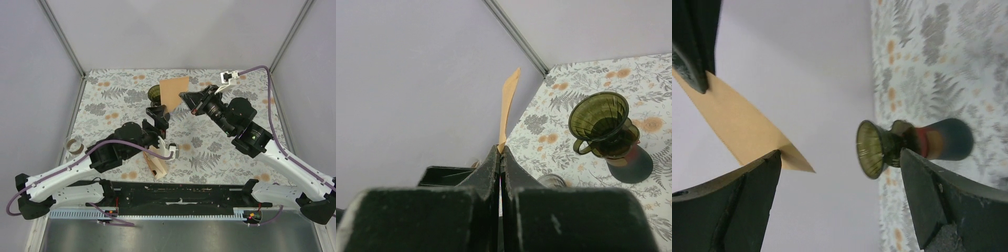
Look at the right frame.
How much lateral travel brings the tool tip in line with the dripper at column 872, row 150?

Laterally, the dripper at column 872, row 150 lies away from the gripper tips by 6.2 cm right.

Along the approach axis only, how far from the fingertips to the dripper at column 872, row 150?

In the gripper's forward direction, the gap from the tips to the dripper at column 872, row 150 measures 15.0 cm.

